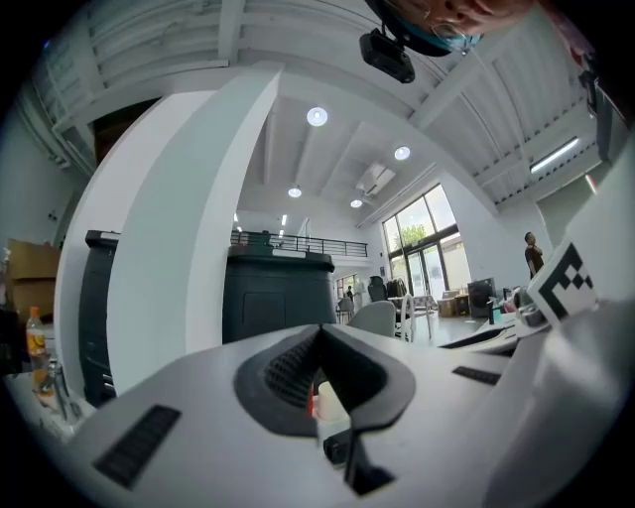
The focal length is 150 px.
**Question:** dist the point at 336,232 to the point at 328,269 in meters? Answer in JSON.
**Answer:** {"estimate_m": 6.06}

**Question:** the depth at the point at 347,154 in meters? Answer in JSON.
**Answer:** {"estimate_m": 4.43}

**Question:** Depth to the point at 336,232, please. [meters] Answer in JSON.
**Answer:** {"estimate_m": 6.59}

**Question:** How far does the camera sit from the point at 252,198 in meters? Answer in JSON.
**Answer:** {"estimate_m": 5.53}

